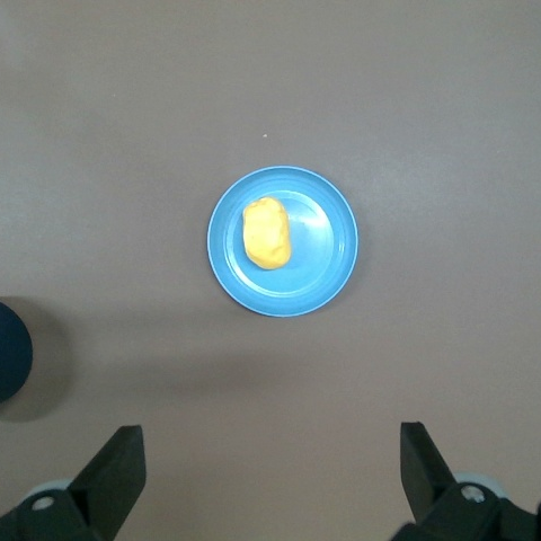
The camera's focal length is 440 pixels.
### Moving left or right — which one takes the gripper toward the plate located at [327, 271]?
Right

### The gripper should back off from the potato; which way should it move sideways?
Right

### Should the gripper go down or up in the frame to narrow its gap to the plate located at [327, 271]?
Up

